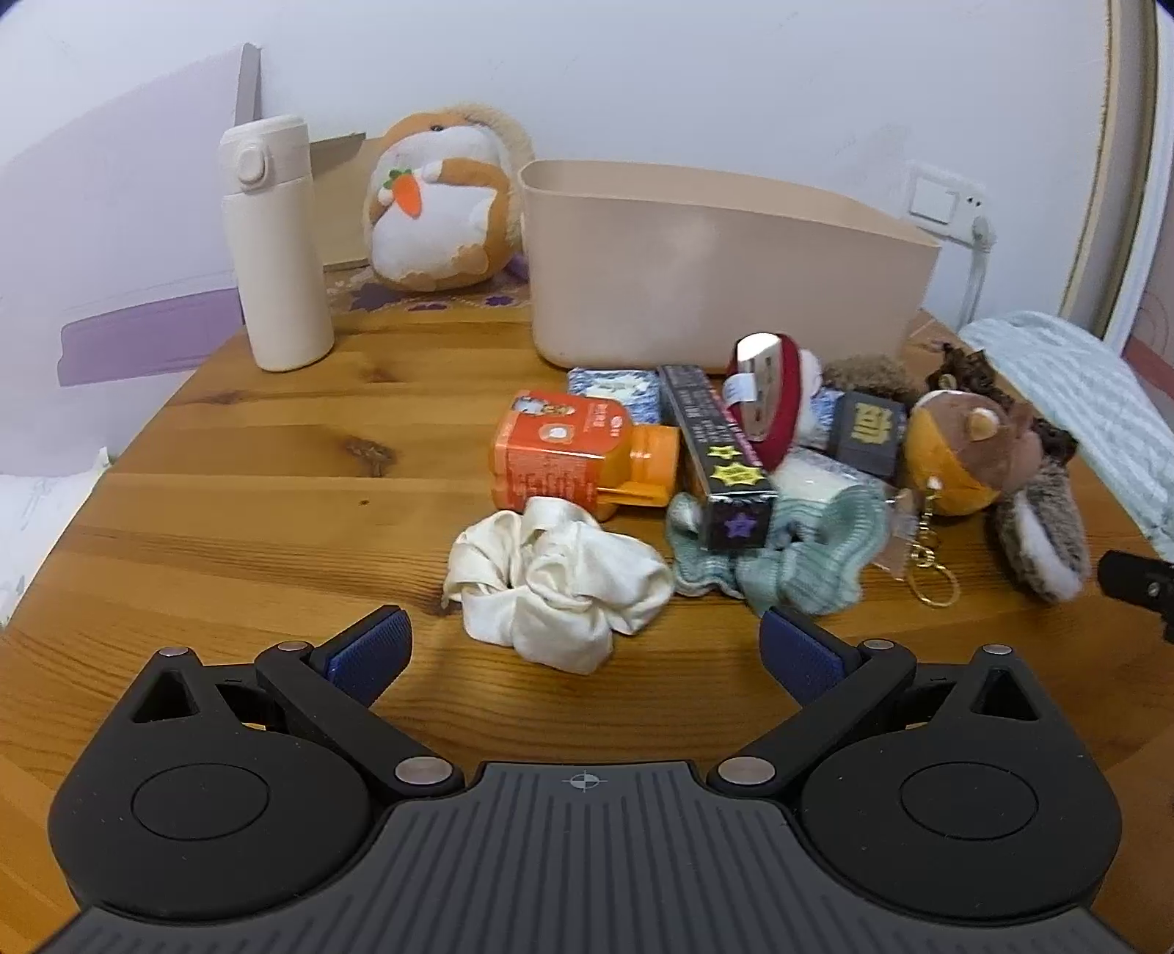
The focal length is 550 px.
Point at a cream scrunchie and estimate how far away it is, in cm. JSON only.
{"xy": [540, 581], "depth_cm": 17.0}
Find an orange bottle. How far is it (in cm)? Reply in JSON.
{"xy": [577, 448], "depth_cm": 22.1}
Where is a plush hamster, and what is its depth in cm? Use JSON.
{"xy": [442, 210], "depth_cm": 39.4}
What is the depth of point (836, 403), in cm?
26.6
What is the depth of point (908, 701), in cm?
7.9
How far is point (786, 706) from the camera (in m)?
0.173
